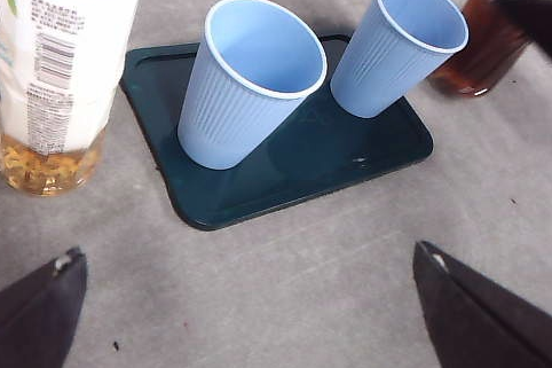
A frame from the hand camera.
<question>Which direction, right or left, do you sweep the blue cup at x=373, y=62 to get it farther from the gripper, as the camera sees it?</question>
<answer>right</answer>
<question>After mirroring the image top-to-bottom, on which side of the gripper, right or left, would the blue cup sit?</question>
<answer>right</answer>
